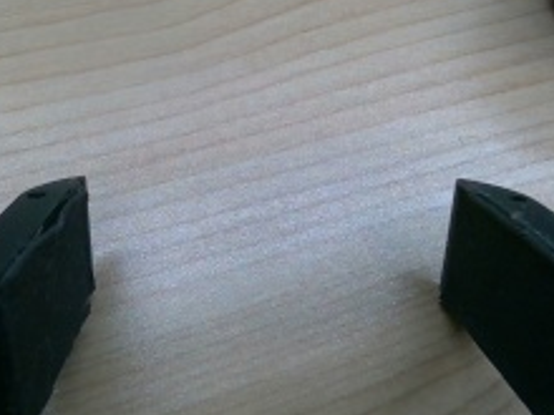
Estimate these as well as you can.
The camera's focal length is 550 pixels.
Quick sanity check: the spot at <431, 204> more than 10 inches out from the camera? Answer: no
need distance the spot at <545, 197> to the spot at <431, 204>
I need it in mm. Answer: 25 millimeters
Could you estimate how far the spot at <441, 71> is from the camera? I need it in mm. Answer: 138 millimeters
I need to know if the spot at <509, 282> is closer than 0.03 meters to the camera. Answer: no
